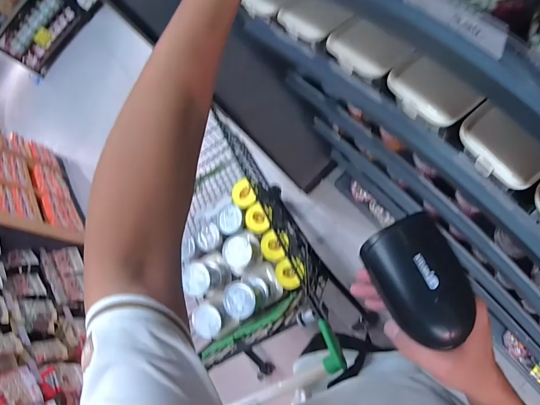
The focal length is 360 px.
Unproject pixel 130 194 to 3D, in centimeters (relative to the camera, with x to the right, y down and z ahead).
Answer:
(-9.4, -0.8, 22.9)

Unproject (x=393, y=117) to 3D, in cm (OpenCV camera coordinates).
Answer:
(16.8, -12.5, 48.3)

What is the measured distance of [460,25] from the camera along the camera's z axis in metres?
0.232

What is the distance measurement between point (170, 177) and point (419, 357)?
0.224 meters

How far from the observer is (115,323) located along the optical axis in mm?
194

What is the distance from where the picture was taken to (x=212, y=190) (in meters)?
1.299

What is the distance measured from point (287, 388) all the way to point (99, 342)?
47.4 centimetres

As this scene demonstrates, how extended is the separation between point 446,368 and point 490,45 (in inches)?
10.04

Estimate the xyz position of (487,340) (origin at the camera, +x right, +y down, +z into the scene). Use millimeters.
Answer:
(173, 109, 236)

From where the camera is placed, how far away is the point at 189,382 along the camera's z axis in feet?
0.660

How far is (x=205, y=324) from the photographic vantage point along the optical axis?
0.901 metres

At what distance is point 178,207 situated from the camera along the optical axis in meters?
0.264

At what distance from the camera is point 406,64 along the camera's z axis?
1.400ft

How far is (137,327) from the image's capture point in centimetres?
19.5

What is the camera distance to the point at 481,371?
9.18 inches
